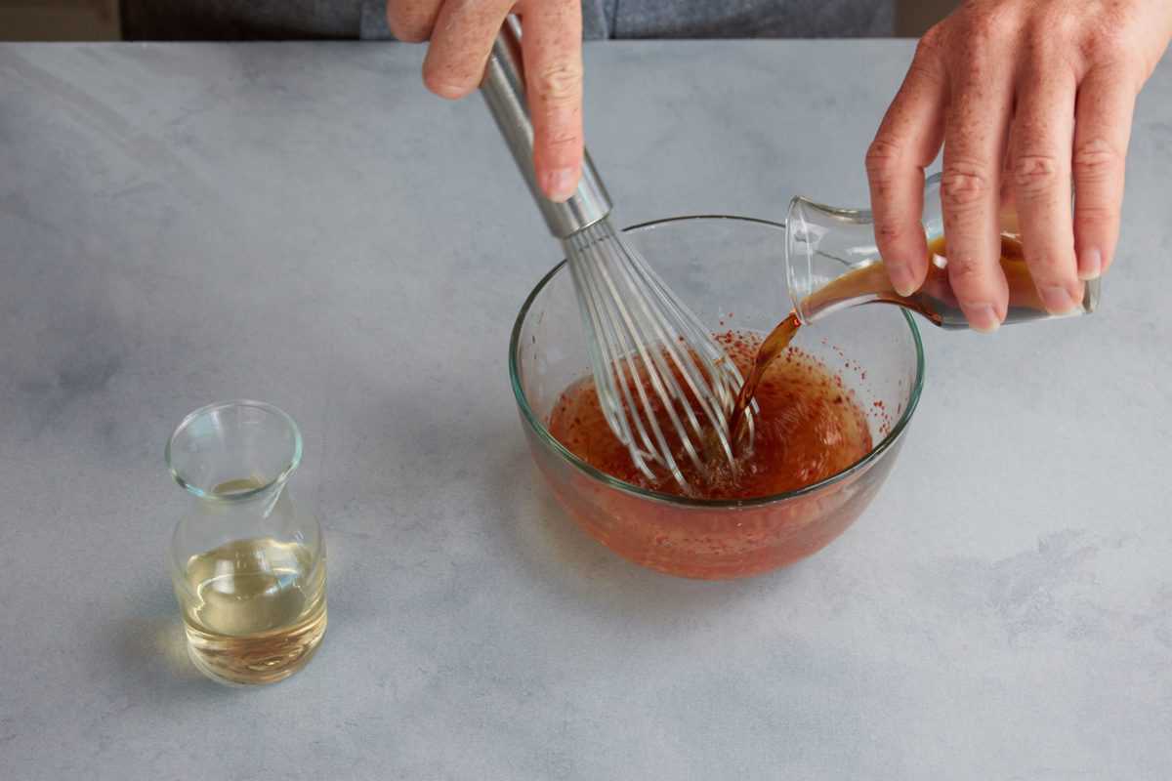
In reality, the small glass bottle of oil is 0.05m wide.
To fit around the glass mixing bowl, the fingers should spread 0.15m.
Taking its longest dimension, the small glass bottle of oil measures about 0.10m.
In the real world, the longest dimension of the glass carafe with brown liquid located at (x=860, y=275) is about 0.11m.
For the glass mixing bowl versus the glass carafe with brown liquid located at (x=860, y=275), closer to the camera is the glass carafe with brown liquid.
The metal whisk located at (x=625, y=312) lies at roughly 0.74m from the camera.
